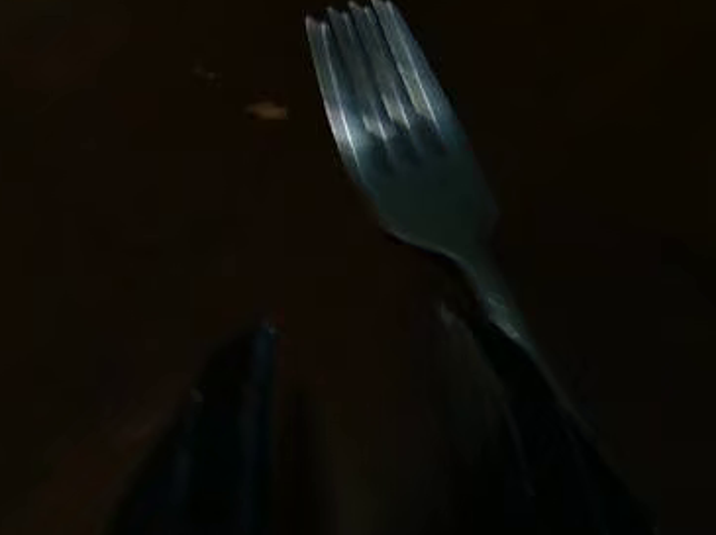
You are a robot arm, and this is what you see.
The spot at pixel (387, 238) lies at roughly 14 cm from the camera.
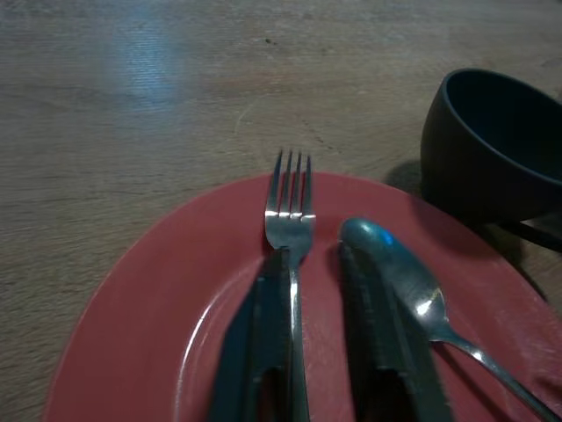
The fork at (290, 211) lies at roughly 15 cm from the camera.
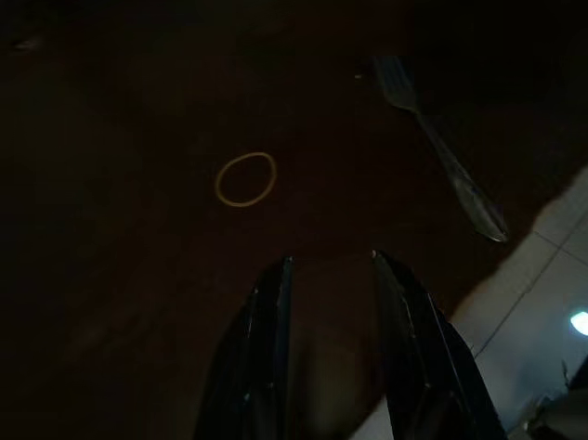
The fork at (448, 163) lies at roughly 23 cm from the camera.
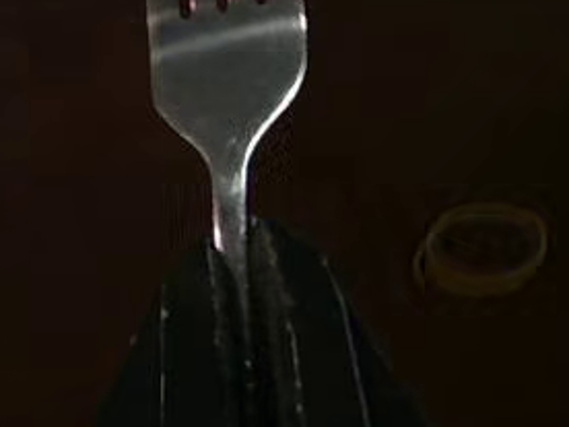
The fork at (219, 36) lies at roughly 12 cm from the camera.
